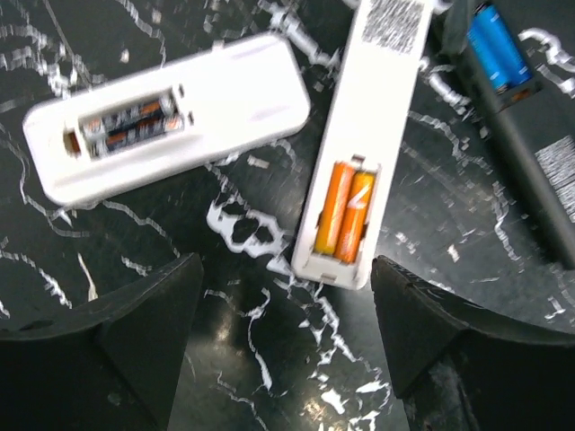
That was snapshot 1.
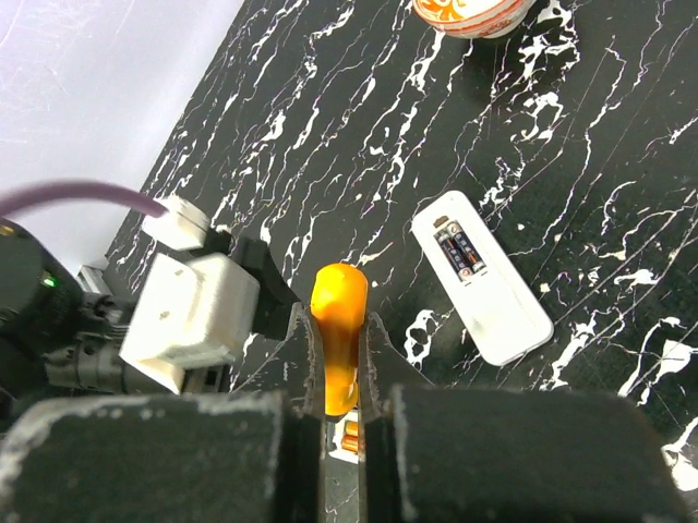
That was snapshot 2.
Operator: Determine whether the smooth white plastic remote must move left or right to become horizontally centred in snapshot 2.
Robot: Left.
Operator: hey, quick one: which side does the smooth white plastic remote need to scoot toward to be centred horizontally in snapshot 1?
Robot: Right.
